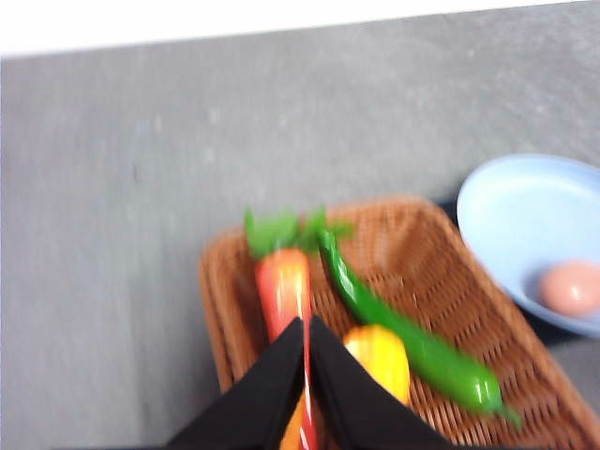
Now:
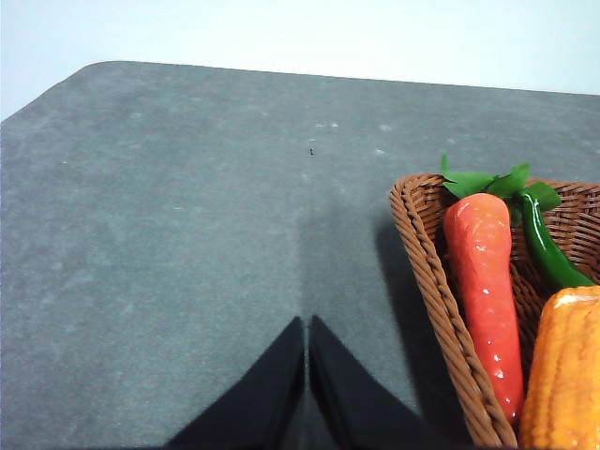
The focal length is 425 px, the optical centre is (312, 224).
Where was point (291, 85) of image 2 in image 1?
[103, 68]
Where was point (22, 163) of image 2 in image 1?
out of view
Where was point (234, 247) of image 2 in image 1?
[61, 339]
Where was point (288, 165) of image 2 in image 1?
[109, 201]
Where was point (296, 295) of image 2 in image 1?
[132, 381]
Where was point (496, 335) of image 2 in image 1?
hidden
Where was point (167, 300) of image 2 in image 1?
[0, 429]
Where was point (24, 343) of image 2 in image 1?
out of view
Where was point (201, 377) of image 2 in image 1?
out of view
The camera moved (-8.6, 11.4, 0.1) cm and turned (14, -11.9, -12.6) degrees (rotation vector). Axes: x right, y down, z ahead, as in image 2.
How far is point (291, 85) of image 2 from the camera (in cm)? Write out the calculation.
Match in image 1: (103, 68)
Lens distortion: small
Corrected for the turn = (103, 68) rotated by (-14, 11.9, 12.6) degrees = (235, 157)
Shift in y = 157 − 85 = 72 px
Pixels from centre = 157 − 224 = -67 px
Depth = (focal length × move down − pixels from centre × move ahead) / shift = (425 × 11.4 − (-67) × 0.1) / 72 = (4845 − (-6.7)) / 72 = 4851.7 / 72 = 67.4 cm
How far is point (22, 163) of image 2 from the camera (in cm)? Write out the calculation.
Match in image 1: out of view, so can't triangulate
Estimated depth ≈ 40.9 cm
